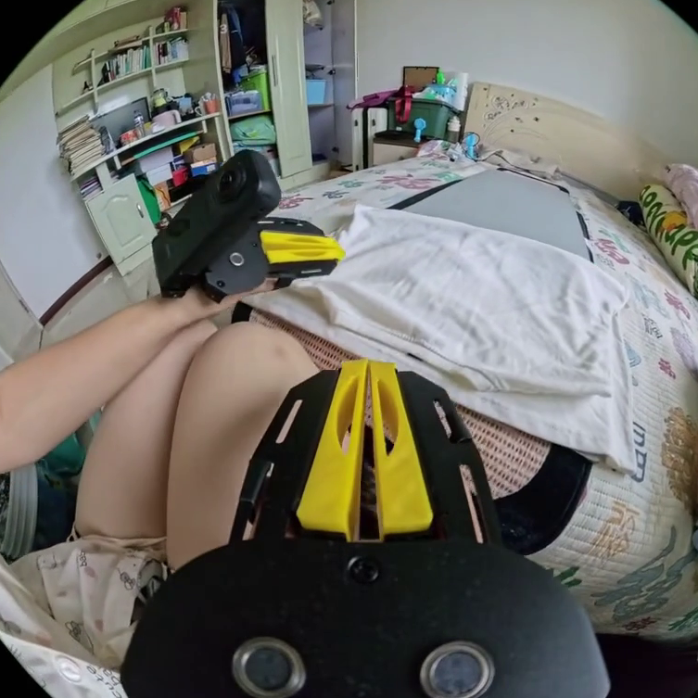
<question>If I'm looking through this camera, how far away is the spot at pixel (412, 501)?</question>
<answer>5.9 centimeters.</answer>
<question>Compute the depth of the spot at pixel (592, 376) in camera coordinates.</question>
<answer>23.6 centimeters.</answer>
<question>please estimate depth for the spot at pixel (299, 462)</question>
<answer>7.2 centimeters.</answer>
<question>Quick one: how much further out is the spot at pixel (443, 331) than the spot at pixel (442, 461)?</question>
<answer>25.3 centimeters.</answer>
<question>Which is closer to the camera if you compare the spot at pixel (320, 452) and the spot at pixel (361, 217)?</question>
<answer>The spot at pixel (320, 452).</answer>
